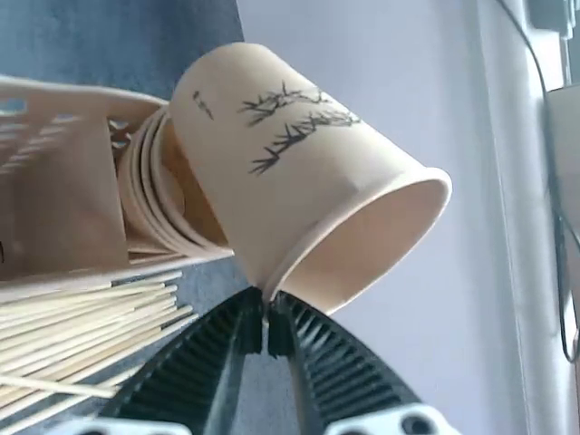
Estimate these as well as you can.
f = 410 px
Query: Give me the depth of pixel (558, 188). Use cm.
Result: The camera sees pixel (558, 188) at a depth of 30.3cm.
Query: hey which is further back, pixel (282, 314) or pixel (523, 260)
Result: Seen from the camera, of pixel (282, 314) and pixel (523, 260) the further one is pixel (523, 260).
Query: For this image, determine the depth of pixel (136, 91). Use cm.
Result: The distance from the camera to pixel (136, 91) is 35.0cm.
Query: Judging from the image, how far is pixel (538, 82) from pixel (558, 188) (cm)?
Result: The Euclidean distance from pixel (538, 82) to pixel (558, 188) measures 7.8cm.
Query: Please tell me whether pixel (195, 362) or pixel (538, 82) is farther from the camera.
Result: Comparing pixel (538, 82) and pixel (195, 362), the more distant object is pixel (538, 82).
